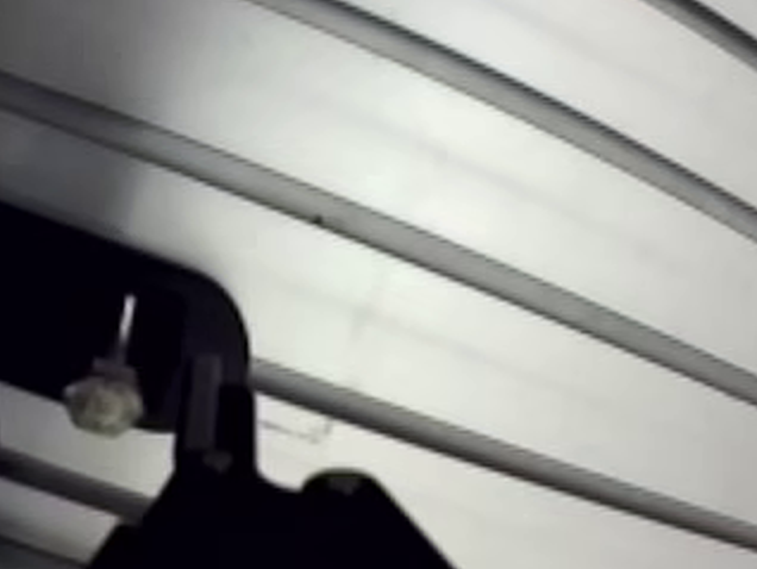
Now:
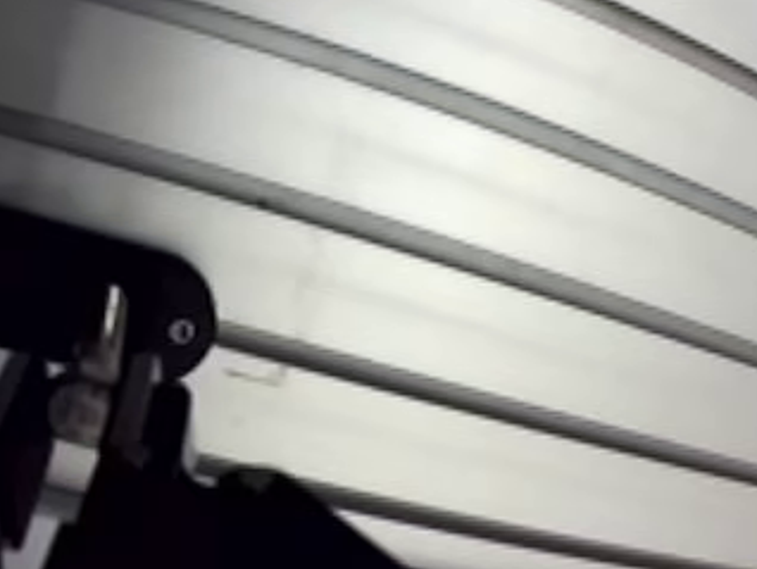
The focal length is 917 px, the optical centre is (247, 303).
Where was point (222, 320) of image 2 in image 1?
[257, 358]
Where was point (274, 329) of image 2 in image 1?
[321, 374]
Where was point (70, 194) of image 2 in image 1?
[82, 190]
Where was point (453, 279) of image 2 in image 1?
[531, 326]
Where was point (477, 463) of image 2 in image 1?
[535, 540]
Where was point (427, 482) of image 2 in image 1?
[478, 560]
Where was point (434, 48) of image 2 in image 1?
[531, 53]
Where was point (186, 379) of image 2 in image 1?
hidden
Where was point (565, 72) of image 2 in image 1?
[670, 95]
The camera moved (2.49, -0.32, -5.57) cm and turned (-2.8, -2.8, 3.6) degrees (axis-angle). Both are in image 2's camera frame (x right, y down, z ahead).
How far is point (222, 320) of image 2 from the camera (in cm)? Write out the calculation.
In image 1: (257, 358)
Lens distortion: small
With the camera's turn undone = (257, 358) rotated by (2.8, 2.8, -3.6) degrees = (304, 311)
Disparity in x = 304 - 222 = 82 px
Pixels from centre = 304 - 247 = 57 px
Depth = (focal length * move right - pixels from centre * move ahead) / disparity = (917 * 2.49 - 57 * (-5.57)) / 82 = (2283.33 - (-317.49)) / 82 = 2600.82 / 82 = 31.7 cm
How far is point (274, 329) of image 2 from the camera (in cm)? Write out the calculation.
In image 1: (321, 374)
Lens distortion: small
With the camera's turn undone = (321, 374) rotated by (2.8, 2.8, -3.6) degrees = (369, 323)
Disparity in x = 369 - 274 = 95 px
Pixels from centre = 369 - 247 = 122 px
Depth = (focal length * move right - pixels from centre * move ahead) / disparity = (917 * 2.49 - 122 * (-5.57)) / 95 = (2283.33 - (-679.54)) / 95 = 2962.87 / 95 = 31.2 cm
